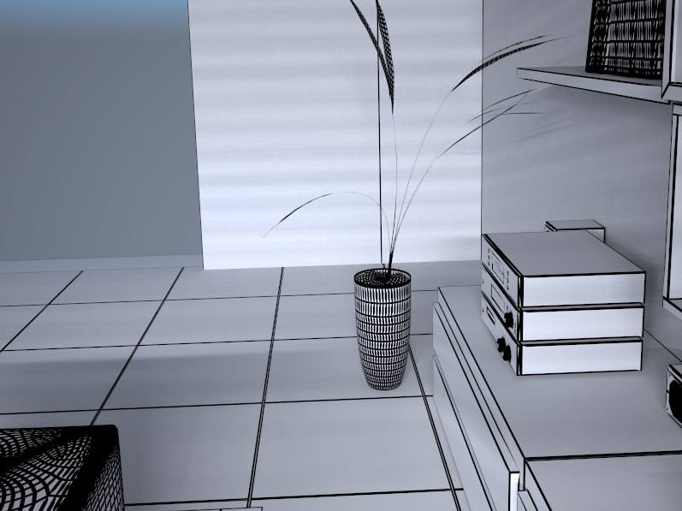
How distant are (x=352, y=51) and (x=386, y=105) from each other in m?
0.37

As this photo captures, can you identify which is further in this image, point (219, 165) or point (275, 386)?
point (219, 165)

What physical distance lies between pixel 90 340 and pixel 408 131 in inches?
81.5

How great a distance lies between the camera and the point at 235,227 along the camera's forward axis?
14.7 ft

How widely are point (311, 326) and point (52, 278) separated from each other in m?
1.77

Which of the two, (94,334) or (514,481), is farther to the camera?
(94,334)

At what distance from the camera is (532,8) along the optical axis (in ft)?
10.6

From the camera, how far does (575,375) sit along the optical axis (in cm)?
201

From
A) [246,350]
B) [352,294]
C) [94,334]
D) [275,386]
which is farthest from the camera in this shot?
[352,294]

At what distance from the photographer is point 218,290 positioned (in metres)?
4.17

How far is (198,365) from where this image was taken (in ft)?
10.6

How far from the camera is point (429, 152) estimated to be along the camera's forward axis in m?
4.39

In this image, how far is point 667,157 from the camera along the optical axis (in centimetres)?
206

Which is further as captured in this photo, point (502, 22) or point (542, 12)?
point (502, 22)

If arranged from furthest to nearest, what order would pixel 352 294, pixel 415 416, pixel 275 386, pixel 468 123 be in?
pixel 468 123 → pixel 352 294 → pixel 275 386 → pixel 415 416

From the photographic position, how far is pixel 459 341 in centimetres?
233

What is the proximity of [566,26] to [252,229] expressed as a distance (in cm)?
230

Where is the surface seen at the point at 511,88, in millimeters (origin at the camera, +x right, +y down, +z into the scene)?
(844, -824, 3665)

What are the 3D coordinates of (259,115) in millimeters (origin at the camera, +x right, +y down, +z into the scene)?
(-470, -803, 4298)

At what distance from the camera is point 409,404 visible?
2.85m

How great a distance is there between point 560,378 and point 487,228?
2.45 meters

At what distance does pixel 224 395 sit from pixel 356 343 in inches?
27.3

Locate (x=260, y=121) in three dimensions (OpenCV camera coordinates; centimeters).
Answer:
(-47, -77, 431)
